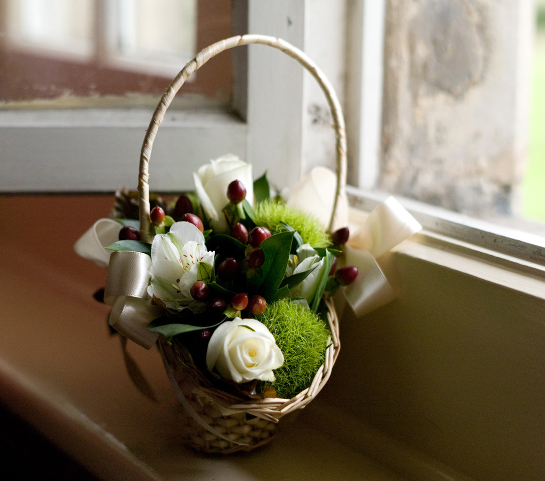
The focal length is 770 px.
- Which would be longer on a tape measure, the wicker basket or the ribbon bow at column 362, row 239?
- the wicker basket
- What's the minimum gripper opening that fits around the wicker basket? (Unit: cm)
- about 13.1cm
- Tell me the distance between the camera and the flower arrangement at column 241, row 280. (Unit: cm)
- about 49.6cm
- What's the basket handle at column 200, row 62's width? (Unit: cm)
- about 12.9cm
